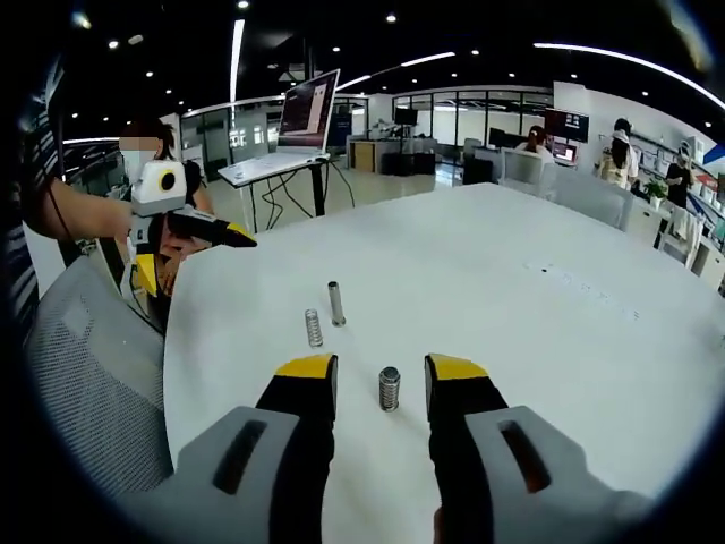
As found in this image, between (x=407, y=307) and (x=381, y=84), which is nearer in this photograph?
(x=407, y=307)

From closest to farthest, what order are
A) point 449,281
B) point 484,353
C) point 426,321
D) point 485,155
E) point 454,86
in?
point 484,353
point 426,321
point 449,281
point 485,155
point 454,86

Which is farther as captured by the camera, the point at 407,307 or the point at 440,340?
the point at 407,307

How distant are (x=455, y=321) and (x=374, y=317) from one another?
0.108 metres

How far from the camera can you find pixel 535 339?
9.88 inches

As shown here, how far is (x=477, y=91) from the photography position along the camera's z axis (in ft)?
13.904

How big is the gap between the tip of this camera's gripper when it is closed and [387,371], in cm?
4.8

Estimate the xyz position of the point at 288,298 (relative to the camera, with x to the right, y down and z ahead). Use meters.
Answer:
(-0.127, 0.057, 0.344)

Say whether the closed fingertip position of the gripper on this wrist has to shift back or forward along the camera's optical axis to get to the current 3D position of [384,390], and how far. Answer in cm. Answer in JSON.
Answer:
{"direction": "forward", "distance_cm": 4.5}

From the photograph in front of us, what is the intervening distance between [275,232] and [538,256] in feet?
2.142

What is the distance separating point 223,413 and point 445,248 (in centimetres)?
48.5

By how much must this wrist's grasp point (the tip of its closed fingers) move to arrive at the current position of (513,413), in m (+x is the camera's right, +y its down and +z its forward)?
(0.042, -0.012, -0.069)

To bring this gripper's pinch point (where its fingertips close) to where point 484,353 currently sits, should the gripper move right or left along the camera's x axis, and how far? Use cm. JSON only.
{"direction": "right", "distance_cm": 12.6}

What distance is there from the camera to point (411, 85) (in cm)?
489.8

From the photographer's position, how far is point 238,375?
0.697 ft

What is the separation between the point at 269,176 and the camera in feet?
1.761

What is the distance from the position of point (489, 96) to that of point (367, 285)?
602.8 cm

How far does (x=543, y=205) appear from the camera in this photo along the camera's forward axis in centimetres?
89.2

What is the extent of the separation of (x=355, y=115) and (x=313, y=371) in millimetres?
6258

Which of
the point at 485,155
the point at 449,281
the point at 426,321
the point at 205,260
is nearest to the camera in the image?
the point at 426,321

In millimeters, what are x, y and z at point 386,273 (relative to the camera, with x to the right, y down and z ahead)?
(24, 22, 409)

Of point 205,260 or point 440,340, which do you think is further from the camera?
point 205,260

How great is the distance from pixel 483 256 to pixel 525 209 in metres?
0.553

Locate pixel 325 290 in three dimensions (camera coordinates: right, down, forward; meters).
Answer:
(-0.072, 0.046, 0.364)

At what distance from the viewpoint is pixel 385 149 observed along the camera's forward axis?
453.0 cm

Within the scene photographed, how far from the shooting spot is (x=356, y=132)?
5334 mm

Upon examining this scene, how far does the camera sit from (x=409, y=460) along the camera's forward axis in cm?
14.2
